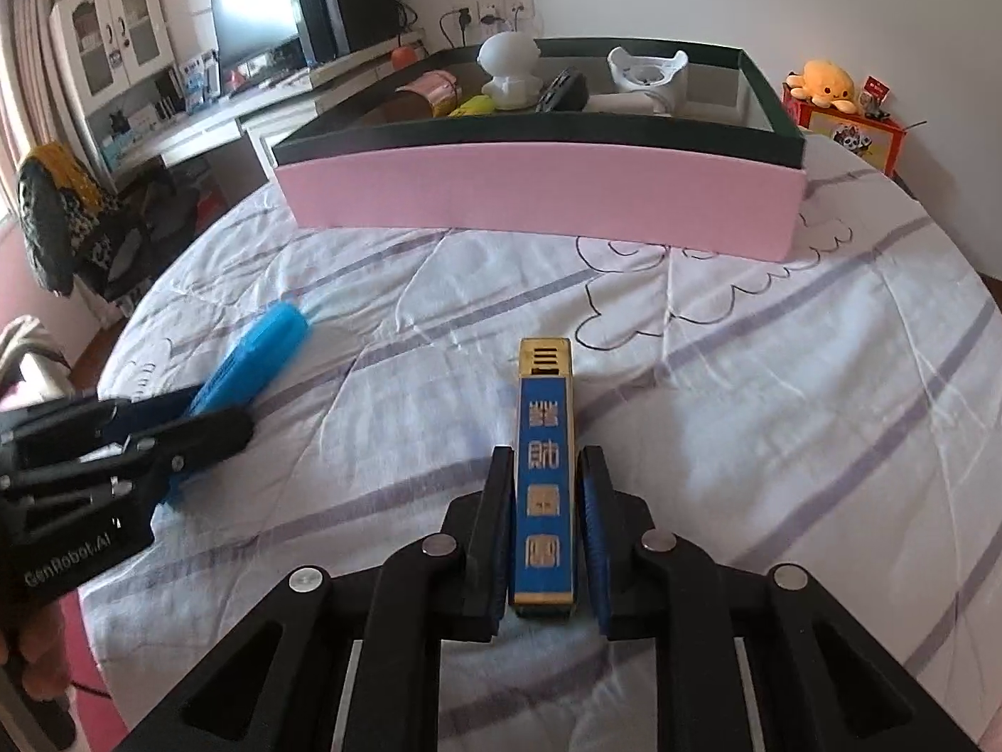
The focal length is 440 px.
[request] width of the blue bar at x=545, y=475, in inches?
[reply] approx. 0.5 inches
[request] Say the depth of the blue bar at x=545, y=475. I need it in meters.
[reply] approx. 0.100 meters
